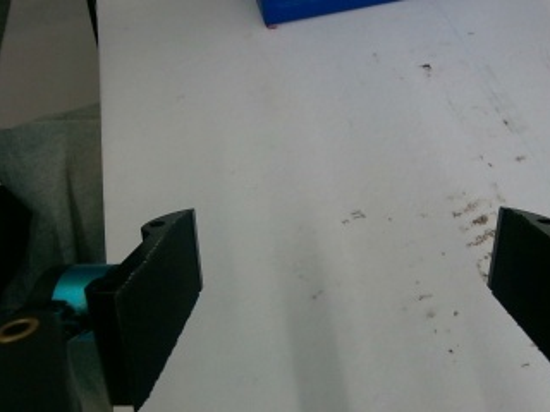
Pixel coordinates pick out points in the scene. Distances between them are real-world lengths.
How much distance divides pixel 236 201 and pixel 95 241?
222 millimetres

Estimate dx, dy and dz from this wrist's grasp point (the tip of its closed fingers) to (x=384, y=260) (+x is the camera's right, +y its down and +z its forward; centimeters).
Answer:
(5.1, 2.8, 11.9)

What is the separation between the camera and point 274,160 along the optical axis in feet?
0.880

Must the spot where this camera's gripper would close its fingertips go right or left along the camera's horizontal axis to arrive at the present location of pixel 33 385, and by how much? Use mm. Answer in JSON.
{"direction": "left", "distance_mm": 49}

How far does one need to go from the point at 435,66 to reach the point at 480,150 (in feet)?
0.274

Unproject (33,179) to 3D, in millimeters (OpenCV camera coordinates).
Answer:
(-247, -28, 404)

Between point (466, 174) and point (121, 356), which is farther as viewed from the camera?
point (466, 174)

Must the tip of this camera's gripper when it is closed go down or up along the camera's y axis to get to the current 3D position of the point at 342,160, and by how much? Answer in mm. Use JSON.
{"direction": "up", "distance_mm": 39}

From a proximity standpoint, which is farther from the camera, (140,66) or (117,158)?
(140,66)

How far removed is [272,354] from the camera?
214mm

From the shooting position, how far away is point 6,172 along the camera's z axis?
0.401 meters

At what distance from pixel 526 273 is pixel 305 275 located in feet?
0.510

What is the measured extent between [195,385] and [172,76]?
0.231 meters

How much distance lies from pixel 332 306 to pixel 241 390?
69 millimetres

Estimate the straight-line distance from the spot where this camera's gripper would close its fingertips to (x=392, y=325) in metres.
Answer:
0.131

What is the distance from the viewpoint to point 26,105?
4.084 ft

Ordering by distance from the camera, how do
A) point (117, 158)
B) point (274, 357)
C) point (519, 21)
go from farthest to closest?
1. point (519, 21)
2. point (117, 158)
3. point (274, 357)

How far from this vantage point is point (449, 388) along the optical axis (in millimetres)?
197

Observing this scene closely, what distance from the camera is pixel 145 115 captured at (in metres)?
0.294

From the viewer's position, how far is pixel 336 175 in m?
0.259

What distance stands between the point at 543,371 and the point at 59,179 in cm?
44.8

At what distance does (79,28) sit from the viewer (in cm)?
137.2

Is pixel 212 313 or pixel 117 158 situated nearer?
pixel 212 313

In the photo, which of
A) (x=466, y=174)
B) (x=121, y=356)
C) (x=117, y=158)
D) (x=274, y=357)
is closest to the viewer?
(x=121, y=356)

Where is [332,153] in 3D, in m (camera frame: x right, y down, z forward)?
(0.042, -0.038, 0.266)

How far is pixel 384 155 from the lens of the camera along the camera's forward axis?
26.2cm

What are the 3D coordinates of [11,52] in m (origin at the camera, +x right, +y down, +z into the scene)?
(-0.902, -0.529, 1.352)
